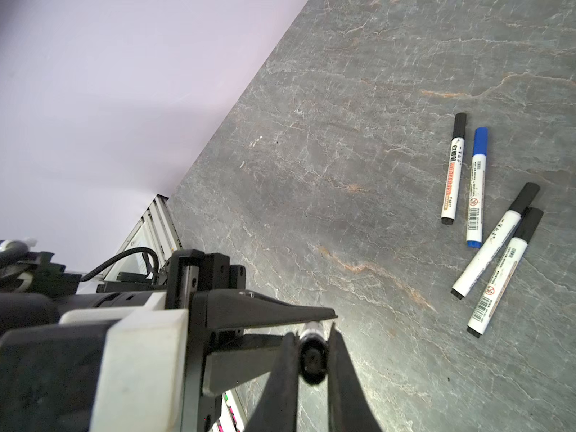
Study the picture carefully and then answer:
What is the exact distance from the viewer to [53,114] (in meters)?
0.510

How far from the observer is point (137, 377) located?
0.260 feet

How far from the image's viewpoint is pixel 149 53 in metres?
0.518

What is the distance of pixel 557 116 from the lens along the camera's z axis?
237 mm

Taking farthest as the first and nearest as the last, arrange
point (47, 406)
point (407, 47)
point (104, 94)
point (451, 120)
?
point (104, 94), point (407, 47), point (451, 120), point (47, 406)

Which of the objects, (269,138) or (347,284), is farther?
(269,138)

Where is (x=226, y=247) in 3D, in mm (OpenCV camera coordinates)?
(-119, 58, 498)

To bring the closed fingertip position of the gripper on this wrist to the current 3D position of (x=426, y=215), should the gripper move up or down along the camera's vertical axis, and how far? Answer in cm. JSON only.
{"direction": "up", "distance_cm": 4.8}

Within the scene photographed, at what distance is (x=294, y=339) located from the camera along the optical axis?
0.088m

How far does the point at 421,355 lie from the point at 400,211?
16.0 cm

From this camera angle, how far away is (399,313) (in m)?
0.285

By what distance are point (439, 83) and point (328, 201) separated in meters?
0.227

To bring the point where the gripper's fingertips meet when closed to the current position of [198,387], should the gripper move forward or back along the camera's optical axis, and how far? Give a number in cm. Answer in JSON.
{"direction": "forward", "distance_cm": 4.5}

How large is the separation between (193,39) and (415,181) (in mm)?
539

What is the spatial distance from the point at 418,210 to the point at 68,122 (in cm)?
66.9

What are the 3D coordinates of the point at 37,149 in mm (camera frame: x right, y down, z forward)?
(-492, -125, 530)

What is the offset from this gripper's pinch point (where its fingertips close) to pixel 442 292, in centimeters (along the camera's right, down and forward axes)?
(16.9, 3.4, 16.8)

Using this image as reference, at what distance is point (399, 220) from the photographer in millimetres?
311

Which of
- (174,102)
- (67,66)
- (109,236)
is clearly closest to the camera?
(67,66)

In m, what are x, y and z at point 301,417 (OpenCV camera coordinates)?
(0.019, 0.244, 0.321)

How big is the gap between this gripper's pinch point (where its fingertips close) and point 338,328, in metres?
0.253

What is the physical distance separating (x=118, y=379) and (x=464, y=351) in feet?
0.976

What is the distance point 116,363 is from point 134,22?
0.608 m

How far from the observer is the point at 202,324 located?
0.484ft

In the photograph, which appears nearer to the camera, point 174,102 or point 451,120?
point 451,120

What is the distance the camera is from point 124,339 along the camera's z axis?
0.264ft

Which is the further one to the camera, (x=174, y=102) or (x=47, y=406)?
(x=174, y=102)
